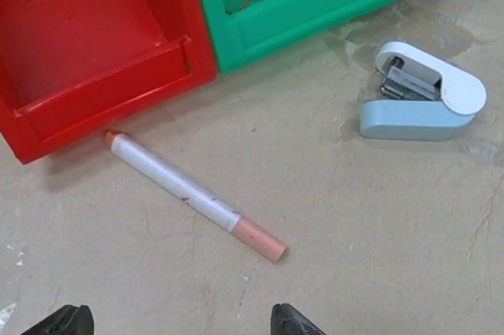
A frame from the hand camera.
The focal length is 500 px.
A puck slides from the white-and-pink marker at <151, 166> horizontally toward the left border of the image. Will it go over the image's central vertical line?
Answer: no
Assuming grippers parked at each side edge of the image and the closer one picks things up, will the right gripper pick up the white-and-pink marker at <151, 166>?
Answer: no
